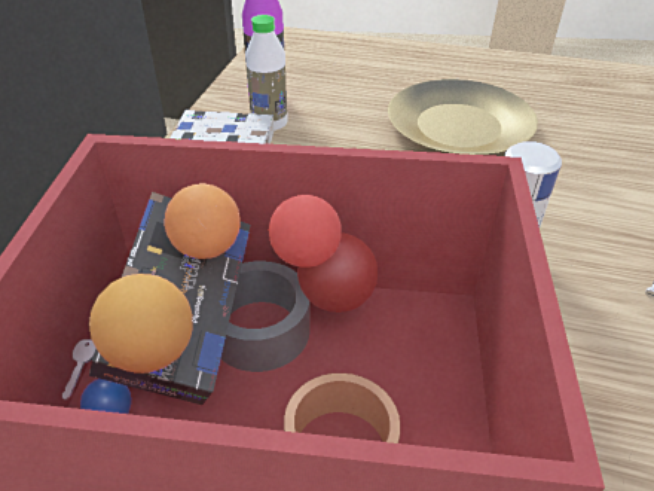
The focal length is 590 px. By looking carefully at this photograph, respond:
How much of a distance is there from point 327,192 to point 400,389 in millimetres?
194

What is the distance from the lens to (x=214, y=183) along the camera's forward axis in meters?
0.56

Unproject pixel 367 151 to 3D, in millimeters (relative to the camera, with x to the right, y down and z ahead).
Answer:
(36, -85, 536)

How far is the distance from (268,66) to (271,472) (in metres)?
0.61

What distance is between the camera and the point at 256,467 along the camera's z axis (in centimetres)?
33.6

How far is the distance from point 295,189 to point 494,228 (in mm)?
189

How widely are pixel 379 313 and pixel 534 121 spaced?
0.42 meters

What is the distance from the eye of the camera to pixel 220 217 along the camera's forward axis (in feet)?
1.57

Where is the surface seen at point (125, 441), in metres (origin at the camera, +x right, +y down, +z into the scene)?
(-0.115, 0.112, 0.331)

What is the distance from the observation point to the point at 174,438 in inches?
12.76

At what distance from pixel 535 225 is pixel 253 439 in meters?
0.27

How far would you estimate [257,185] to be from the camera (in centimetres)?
56.1

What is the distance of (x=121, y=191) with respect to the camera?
0.58m

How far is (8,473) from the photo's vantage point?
37.9 cm

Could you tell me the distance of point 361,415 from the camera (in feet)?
1.71

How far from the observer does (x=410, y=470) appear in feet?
1.05

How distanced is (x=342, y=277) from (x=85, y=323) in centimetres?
24.9

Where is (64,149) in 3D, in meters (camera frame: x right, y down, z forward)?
(-0.482, -0.176, 1.065)
